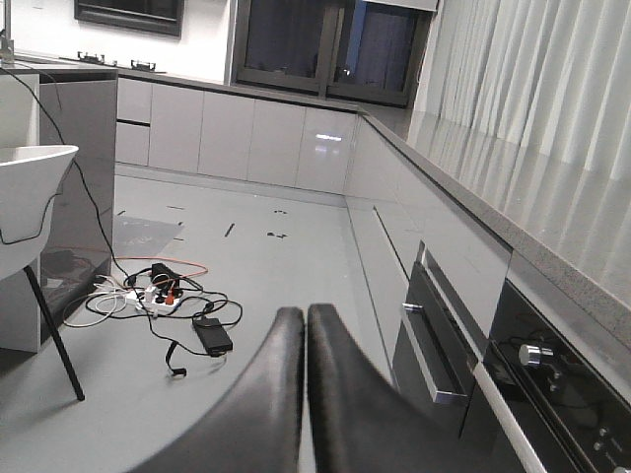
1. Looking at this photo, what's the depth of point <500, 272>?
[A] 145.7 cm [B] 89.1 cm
B
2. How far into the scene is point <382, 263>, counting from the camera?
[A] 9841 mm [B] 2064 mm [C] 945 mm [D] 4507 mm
B
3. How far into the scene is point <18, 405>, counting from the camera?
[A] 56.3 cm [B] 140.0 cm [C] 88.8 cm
B
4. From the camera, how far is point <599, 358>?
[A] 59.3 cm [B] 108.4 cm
A
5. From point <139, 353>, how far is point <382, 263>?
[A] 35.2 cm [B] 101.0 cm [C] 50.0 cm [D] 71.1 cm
B
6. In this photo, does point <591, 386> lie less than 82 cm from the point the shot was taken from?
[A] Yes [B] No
A
